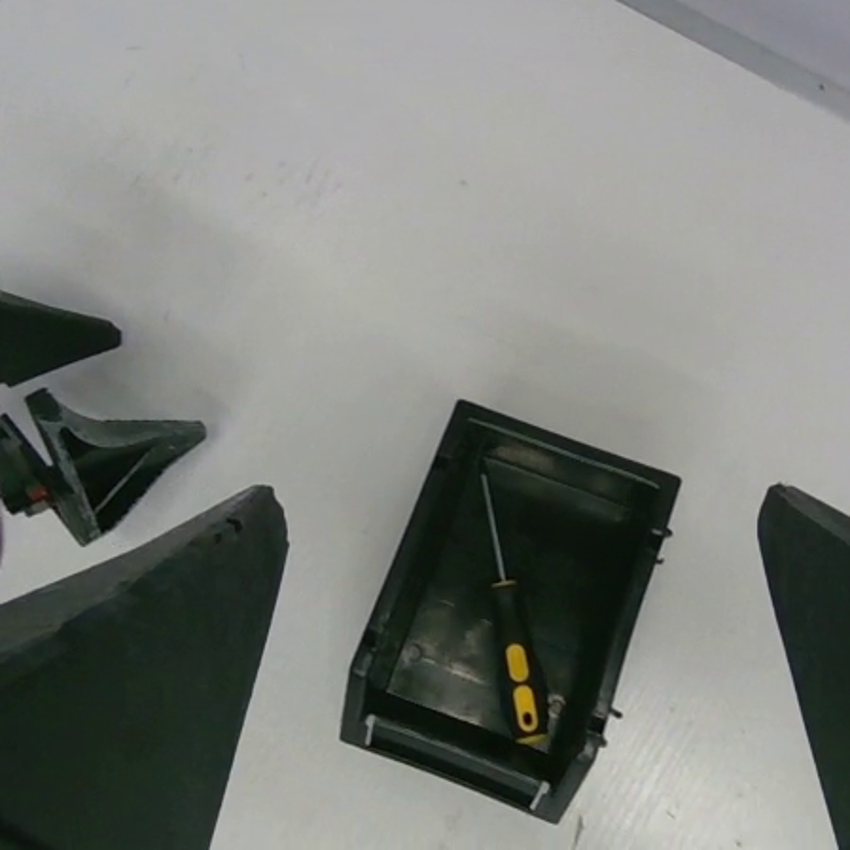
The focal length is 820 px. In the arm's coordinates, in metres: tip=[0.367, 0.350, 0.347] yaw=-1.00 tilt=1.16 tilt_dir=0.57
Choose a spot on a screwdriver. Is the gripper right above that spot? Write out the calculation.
Screwdriver: at (521, 669)
Going straight down, the gripper lands at: (519, 594)
Gap right in the image ~ 0.002 m
Gap up in the image ~ -0.039 m
Image right, in the arm's axes = (cos(yaw), sin(yaw)) = (cos(-1.00), sin(-1.00)) = (0.540, -0.841)
Image up, in the arm's axes = (-sin(yaw), cos(yaw)) = (0.841, 0.540)
Move = gap right * image right + gap up * image up = 0.002 * (0.540, -0.841) + (-0.039) * (0.841, 0.540) = (-0.032, -0.023) m
Target = tip + move = (0.367, 0.350) + (-0.032, -0.023) = (0.335, 0.327) m
Distance to move = sqrt((-0.032)**2 + (-0.023)**2) = 0.039 m
Lined up (within 0.02 m)? 0.039 >= 0.02, so no
